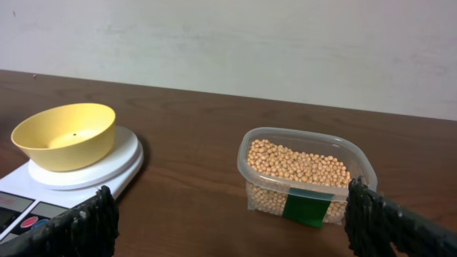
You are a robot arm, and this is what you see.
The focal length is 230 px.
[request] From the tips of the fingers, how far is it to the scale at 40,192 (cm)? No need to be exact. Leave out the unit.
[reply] 29
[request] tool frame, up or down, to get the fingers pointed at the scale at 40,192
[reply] down
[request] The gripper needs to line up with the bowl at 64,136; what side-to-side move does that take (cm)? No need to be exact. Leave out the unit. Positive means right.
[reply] -24
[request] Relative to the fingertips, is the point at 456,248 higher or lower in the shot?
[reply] lower
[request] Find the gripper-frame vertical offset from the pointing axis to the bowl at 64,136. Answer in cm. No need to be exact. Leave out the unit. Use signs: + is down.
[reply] 8
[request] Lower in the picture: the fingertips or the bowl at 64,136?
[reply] the fingertips
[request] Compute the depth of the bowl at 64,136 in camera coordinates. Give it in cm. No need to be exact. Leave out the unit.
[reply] 33
